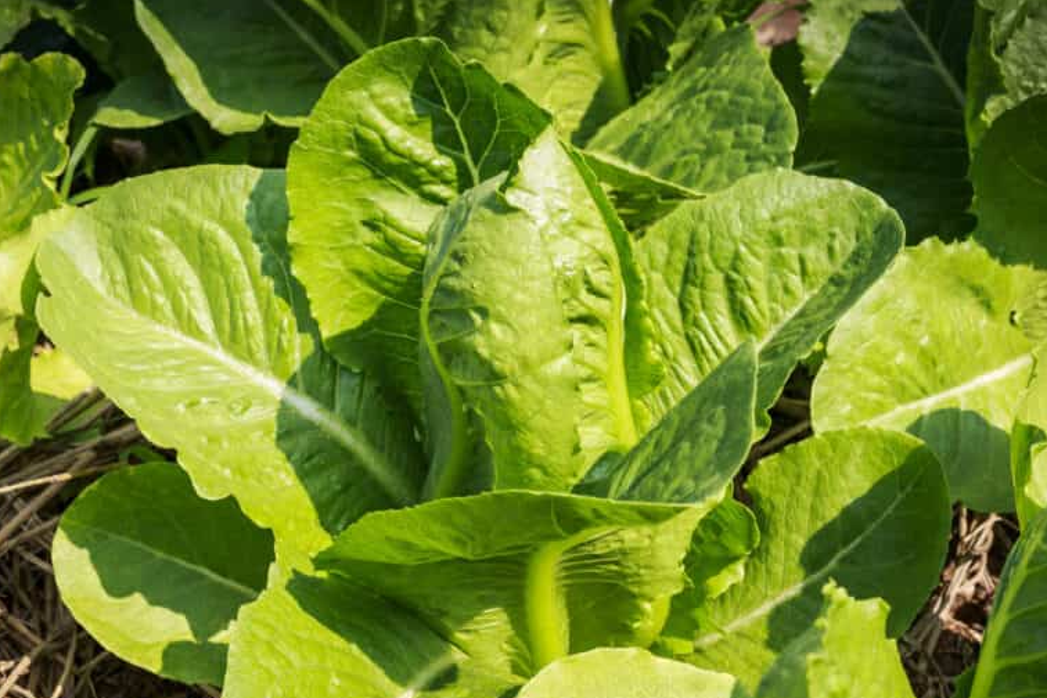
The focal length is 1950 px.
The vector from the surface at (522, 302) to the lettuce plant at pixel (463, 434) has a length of 6 cm.
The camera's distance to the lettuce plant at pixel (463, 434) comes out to 60 cm.
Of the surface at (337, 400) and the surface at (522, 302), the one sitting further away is the surface at (337, 400).
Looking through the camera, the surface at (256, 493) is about 61 cm away.
